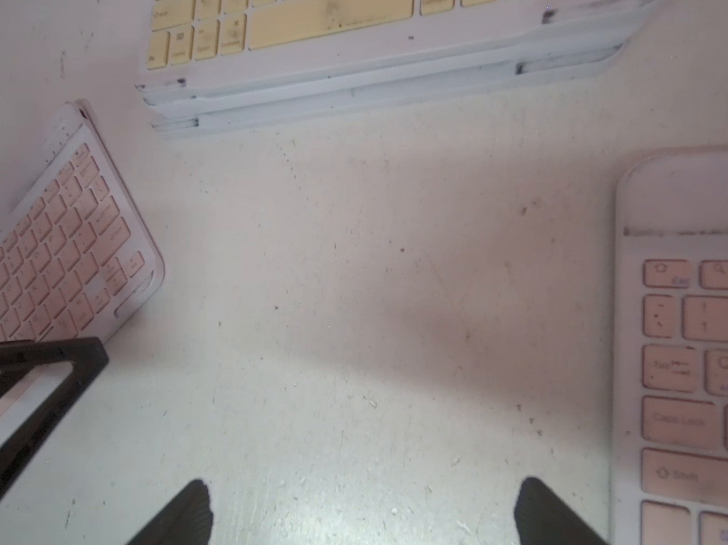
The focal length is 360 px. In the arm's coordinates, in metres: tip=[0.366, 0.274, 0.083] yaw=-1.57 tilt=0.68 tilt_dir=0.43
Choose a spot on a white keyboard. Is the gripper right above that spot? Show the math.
White keyboard: at (262, 46)
Spot straight below the gripper: (415, 438)
Offset right in the image ≈ -0.065 m
Offset up in the image ≈ 0.170 m
Image right, in the arm's axes = (cos(yaw), sin(yaw)) = (cos(-1.57), sin(-1.57)) = (0.001, -1.000)
Image up, in the arm's axes = (-sin(yaw), cos(yaw)) = (1.000, 0.001)
Move = offset right × image right + offset up × image up = -0.065 × (0.001, -1.000) + 0.170 × (1.000, 0.001) = (0.170, 0.065) m
New position = tip + move = (0.366, 0.274) + (0.170, 0.065) = (0.536, 0.339) m
Distance to move = √(0.170² + 0.065²) = 0.182 m
Lined up (within 0.02 m)? 0.182 ≥ 0.02, so no
